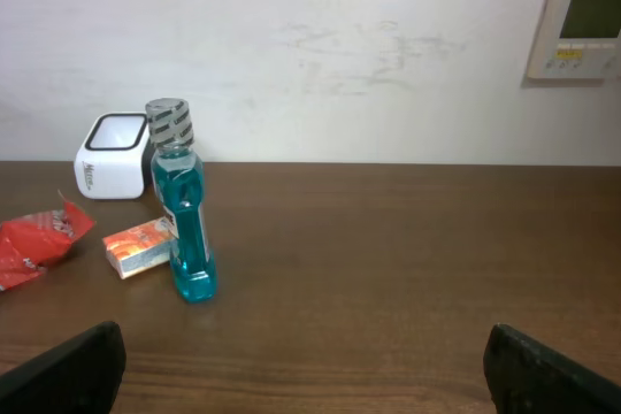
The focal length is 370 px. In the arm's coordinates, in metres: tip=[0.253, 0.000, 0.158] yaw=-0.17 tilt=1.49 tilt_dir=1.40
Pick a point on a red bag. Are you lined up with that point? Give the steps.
Red bag: at (5, 259)
Going straight down, the gripper lands: below the image
Gap right in the image ~ -0.279 m
Gap up in the image ~ 0.207 m
Image right, in the arm's axes = (cos(yaw), sin(yaw)) = (cos(-0.17), sin(-0.17)) = (0.986, -0.169)
Image up, in the arm's axes = (-sin(yaw), cos(yaw)) = (0.169, 0.986)
Move = gap right * image right + gap up * image up = -0.279 * (0.986, -0.169) + 0.207 * (0.169, 0.986) = (-0.240, 0.251) m
New position = tip + move = (0.253, 0.000) + (-0.240, 0.251) = (0.013, 0.251) m
Length of the move = sqrt((-0.240)**2 + 0.251**2) = 0.347 m
Lined up (within 0.02 m)? 0.347 >= 0.02, so no
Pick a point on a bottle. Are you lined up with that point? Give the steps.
Bottle: at (176, 165)
Going straight down, the gripper lands: below the image
Gap right in the image ~ -0.097 m
Gap up in the image ~ 0.191 m
Image right, in the arm's axes = (cos(yaw), sin(yaw)) = (cos(-0.17), sin(-0.17)) = (0.986, -0.169)
Image up, in the arm's axes = (-sin(yaw), cos(yaw)) = (0.169, 0.986)
Move = gap right * image right + gap up * image up = -0.097 * (0.986, -0.169) + 0.191 * (0.169, 0.986) = (-0.063, 0.205) m
New position = tip + move = (0.253, 0.000) + (-0.063, 0.205) = (0.190, 0.205) m
Length of the move = sqrt((-0.063)**2 + 0.205**2) = 0.214 m
Lined up (within 0.02 m)? 0.214 >= 0.02, so no
